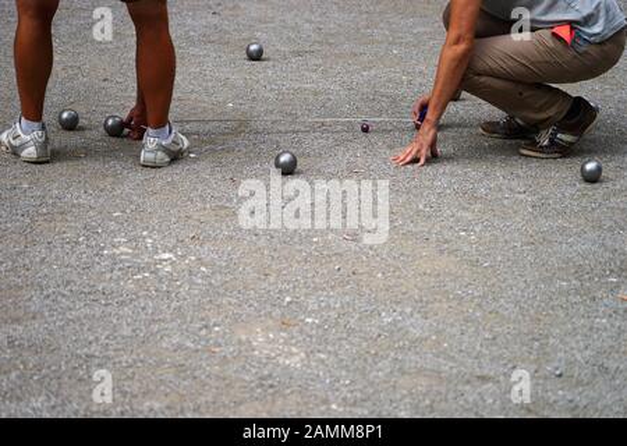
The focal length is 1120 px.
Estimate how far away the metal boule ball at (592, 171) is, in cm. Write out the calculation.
Edge pixels: (591, 160), (591, 183)
Actual span ≈ 11.6 cm
Span in pixels = 183 − 160 = 23 px
Distance = focal length × actual span ÷ span in pixels = 1120 × 11.6 ÷ 23 = 564.9 cm
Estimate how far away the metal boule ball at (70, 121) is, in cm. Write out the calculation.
Edge pixels: (57, 120), (79, 120)
Actual span ≈ 12.0 cm
Span in pixels = 79 − 57 = 22 px
Distance = focal length × actual span ÷ span in pixels = 1120 × 12.0 ÷ 22 = 610.9 cm
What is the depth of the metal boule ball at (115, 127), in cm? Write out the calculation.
Edge pixels: (103, 126), (125, 126)
Actual span ≈ 12.2 cm
Span in pixels = 125 − 103 = 22 px
Distance = focal length × actual span ÷ span in pixels = 1120 × 12.2 ÷ 22 = 621.1 cm
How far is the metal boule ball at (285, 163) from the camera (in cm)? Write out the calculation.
Edge pixels: (285, 151), (285, 175)
Actual span ≈ 12.1 cm
Span in pixels = 175 − 151 = 24 px
Distance = focal length × actual span ÷ span in pixels = 1120 × 12.1 ÷ 24 = 564.7 cm
